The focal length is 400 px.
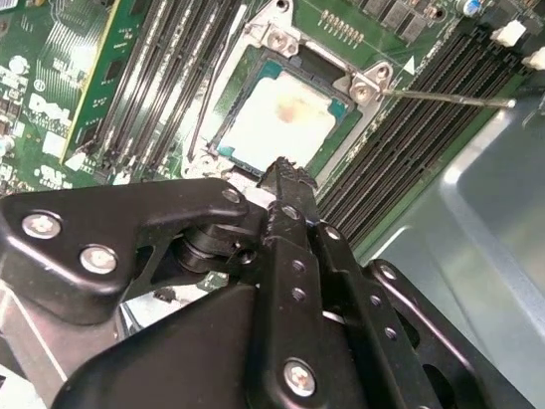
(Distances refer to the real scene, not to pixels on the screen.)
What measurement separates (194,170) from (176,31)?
2.68 inches

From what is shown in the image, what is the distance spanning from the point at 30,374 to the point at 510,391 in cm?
10.1

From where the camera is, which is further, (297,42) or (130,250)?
(297,42)

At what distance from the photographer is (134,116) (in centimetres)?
19.2

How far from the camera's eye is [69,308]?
0.063 m

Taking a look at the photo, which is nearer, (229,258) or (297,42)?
(229,258)

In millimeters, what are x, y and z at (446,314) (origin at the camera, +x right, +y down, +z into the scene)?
(77, 49, 177)

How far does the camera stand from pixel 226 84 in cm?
18.6

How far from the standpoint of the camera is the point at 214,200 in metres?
0.106

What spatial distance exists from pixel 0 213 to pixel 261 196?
0.283 ft

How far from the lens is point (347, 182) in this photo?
8.58 inches

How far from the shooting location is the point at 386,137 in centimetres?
20.4

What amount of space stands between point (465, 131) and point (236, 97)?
0.389ft

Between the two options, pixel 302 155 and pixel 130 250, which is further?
pixel 302 155

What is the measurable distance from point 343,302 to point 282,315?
2.8 cm

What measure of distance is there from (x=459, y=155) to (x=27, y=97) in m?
0.222

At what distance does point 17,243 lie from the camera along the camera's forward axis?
0.062 meters

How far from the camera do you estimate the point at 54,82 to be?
184mm

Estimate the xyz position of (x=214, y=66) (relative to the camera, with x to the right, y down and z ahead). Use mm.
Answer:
(-27, -64, 182)

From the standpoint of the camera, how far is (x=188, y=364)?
6.1cm

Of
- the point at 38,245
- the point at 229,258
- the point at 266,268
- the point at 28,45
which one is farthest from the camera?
the point at 28,45

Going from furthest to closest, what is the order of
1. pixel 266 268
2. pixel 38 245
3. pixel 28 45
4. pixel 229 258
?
pixel 28 45 → pixel 229 258 → pixel 266 268 → pixel 38 245

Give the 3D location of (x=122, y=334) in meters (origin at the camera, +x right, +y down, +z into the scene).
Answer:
(-0.027, 0.023, 0.070)
